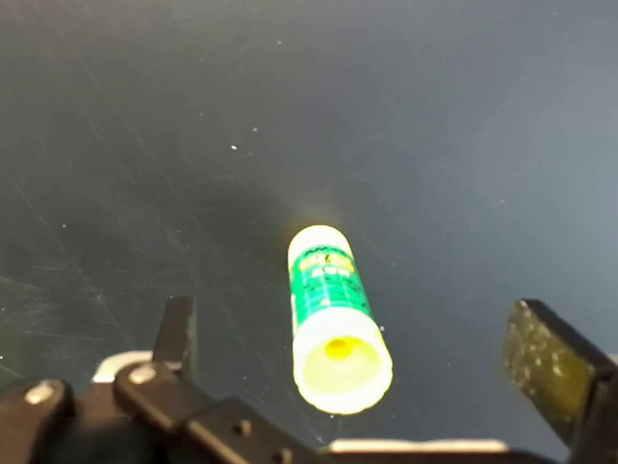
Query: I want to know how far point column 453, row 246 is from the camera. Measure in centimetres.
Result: 29.3 centimeters.
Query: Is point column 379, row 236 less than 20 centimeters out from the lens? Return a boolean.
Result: False
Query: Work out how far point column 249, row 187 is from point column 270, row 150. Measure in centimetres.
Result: 2.1 centimeters.
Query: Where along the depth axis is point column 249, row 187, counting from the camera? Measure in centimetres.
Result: 27.9 centimeters.
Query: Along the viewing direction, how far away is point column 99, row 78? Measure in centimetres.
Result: 26.0 centimeters.
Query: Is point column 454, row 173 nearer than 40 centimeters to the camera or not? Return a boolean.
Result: True
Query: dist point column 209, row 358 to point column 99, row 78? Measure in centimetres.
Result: 15.3 centimeters.
